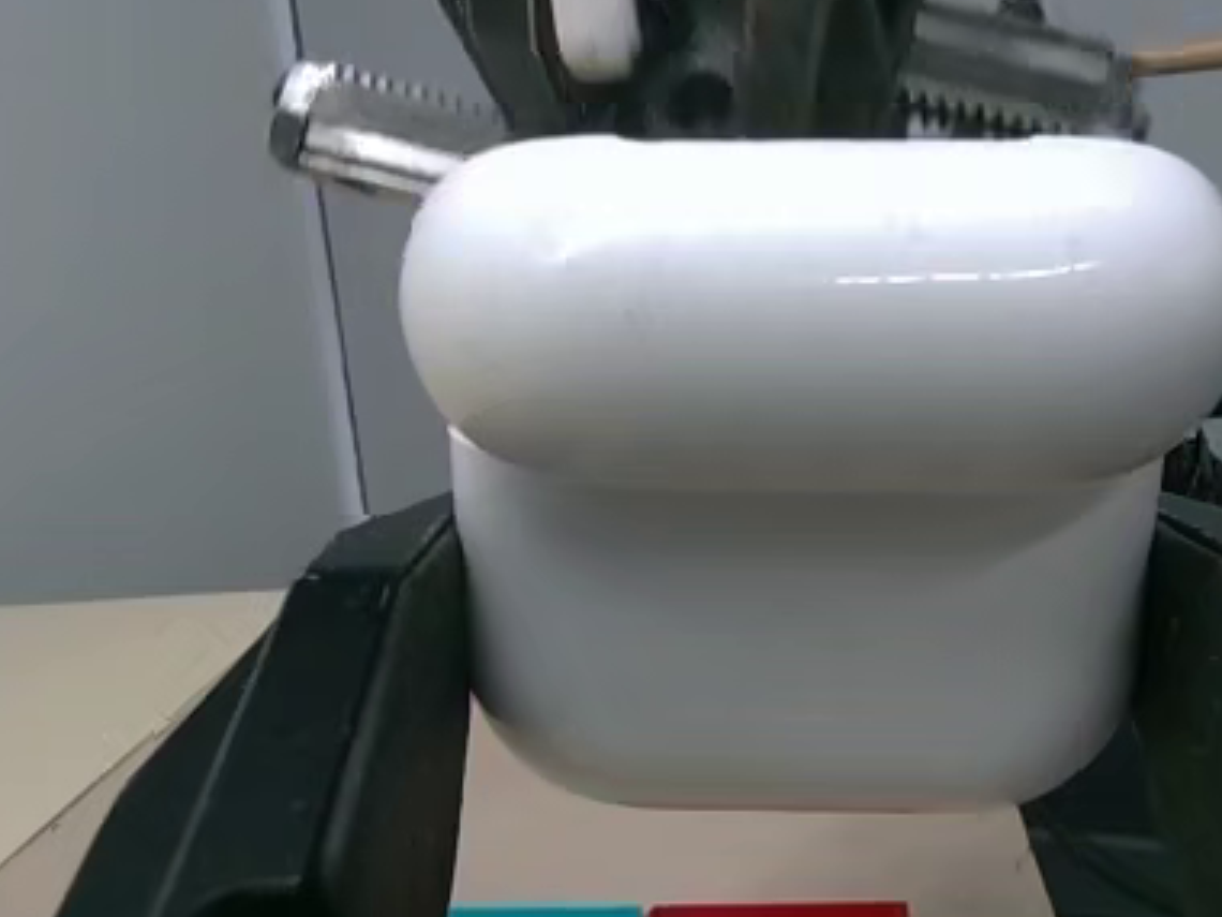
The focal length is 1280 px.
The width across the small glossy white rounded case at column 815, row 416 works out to 0.047 meters.
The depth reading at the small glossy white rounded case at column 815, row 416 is 0.072 meters.
